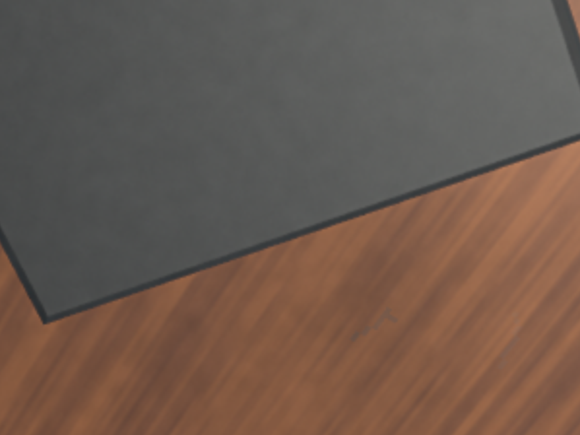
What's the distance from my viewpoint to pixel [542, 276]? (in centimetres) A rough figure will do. ~15cm
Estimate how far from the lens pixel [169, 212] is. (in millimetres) ~100mm
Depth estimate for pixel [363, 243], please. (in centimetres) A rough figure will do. ~15cm
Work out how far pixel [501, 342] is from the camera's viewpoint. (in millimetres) ~156mm
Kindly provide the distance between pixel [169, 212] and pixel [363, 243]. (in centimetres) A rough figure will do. ~5cm
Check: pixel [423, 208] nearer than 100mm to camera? no
